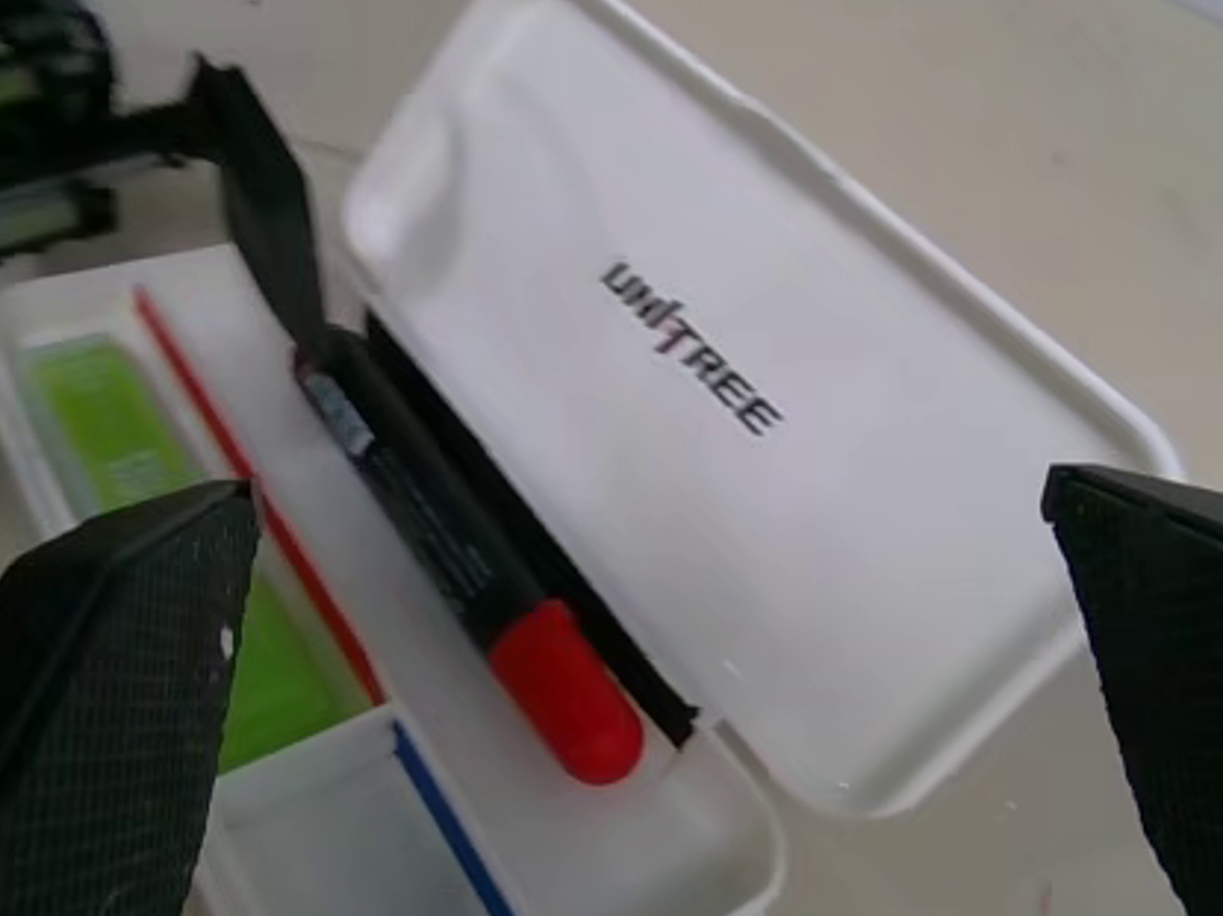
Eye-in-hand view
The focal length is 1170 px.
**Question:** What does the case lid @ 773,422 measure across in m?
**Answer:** 0.083 m.

